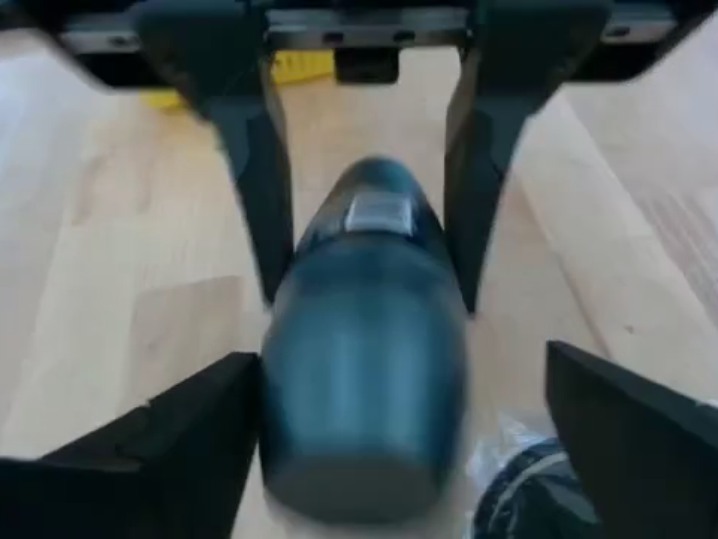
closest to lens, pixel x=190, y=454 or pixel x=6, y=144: pixel x=190, y=454
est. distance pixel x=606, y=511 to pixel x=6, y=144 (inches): 14.5
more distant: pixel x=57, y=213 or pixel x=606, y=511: pixel x=57, y=213
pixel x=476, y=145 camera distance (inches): 4.4
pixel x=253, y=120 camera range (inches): 4.5
